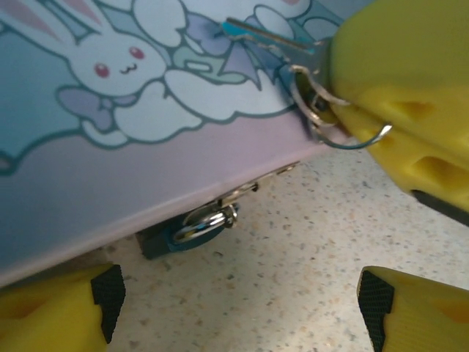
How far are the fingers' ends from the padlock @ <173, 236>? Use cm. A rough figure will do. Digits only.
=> 3
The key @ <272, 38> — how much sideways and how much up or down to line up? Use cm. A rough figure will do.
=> right 1 / up 7
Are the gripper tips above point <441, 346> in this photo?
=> yes
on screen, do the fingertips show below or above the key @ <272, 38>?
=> below
